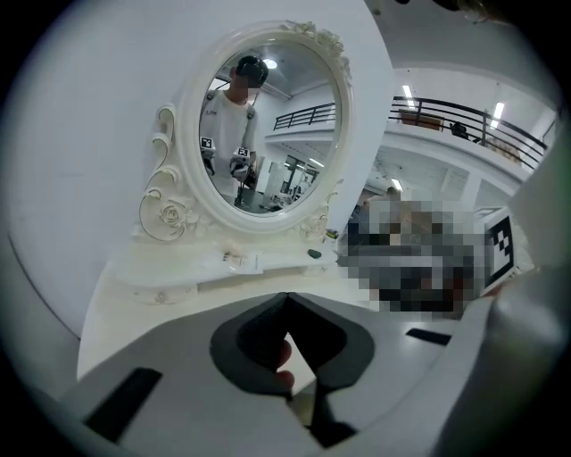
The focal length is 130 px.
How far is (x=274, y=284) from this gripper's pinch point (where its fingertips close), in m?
0.365

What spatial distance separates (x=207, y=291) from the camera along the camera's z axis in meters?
0.323

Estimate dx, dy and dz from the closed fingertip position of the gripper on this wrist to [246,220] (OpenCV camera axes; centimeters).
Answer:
(-12.2, -7.3, 27.6)

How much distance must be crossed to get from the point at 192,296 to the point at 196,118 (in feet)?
1.359

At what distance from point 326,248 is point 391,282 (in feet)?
1.787

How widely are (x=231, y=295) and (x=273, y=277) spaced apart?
0.171 meters

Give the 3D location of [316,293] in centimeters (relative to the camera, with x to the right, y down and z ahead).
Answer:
(11.3, 24.4, 46.2)

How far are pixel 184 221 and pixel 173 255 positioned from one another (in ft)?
0.294

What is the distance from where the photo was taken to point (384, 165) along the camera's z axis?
11.200 ft

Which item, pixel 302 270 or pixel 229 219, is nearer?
pixel 229 219

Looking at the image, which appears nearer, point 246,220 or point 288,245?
point 246,220

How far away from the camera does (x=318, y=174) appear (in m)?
0.510

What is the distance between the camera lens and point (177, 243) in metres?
0.303

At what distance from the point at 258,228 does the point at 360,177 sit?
63.0cm

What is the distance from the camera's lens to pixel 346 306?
0.074 metres

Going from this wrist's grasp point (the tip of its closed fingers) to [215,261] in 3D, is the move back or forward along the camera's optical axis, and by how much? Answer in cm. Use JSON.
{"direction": "forward", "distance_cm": 20.4}

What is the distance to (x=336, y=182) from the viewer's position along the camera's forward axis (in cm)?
51.4

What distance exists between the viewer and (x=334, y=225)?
2.279ft

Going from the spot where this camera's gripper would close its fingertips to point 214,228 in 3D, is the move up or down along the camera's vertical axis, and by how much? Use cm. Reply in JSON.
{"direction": "up", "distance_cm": 4.9}

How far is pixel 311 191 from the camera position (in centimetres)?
51.0

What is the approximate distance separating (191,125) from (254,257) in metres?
0.363

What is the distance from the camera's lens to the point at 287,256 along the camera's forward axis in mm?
461

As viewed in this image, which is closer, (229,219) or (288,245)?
(229,219)

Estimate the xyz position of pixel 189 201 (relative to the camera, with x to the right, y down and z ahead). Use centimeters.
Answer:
(-23.1, -6.3, 28.2)

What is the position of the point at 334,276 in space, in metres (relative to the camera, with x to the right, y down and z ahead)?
(0.231, 0.233, 0.600)

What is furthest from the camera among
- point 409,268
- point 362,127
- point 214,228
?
point 362,127

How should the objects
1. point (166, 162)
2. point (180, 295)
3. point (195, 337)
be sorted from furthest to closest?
1. point (180, 295)
2. point (166, 162)
3. point (195, 337)
